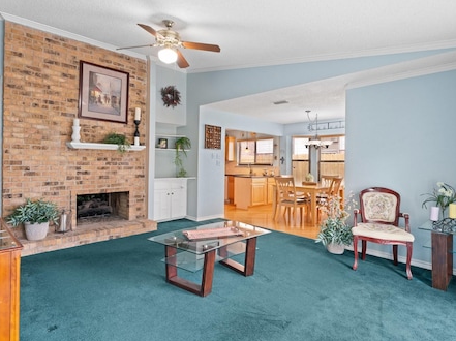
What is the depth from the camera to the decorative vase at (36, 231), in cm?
370.2
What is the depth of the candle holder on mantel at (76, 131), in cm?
410.0
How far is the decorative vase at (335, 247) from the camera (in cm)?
384.4
